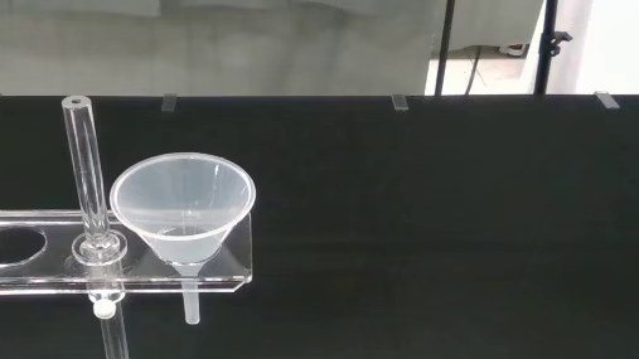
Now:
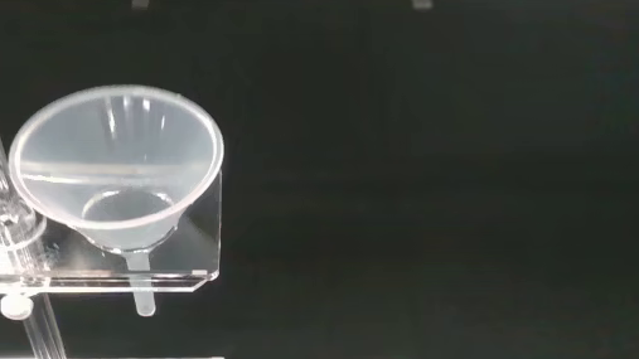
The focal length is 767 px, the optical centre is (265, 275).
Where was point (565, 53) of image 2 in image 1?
[519, 145]
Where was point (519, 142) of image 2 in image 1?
[482, 213]
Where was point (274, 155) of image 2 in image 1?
[282, 224]
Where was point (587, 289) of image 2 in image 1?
[538, 323]
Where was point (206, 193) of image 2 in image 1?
[241, 223]
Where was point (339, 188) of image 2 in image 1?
[336, 248]
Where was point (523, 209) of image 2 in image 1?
[485, 264]
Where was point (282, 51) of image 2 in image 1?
[287, 144]
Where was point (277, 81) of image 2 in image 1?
[283, 167]
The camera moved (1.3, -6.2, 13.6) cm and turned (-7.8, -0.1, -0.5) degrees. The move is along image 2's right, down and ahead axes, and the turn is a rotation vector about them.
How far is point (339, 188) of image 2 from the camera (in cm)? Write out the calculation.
In image 1: (336, 248)
Lens distortion: small
With the camera's turn undone = (336, 248) rotated by (7.8, 0.1, 0.5) degrees = (339, 143)
Disparity in y = 143 − 188 = -45 px
Pixels from centre = 143 − 275 = -132 px
Depth = (focal length × move down − pixels from centre × move ahead) ÷ disparity = (767 × (-6.2) − (-132) × 13.6) ÷ (-45) = (-4755.4 − (-1795.2)) ÷ (-45) = -2960.2 ÷ (-45) = 65.8 cm
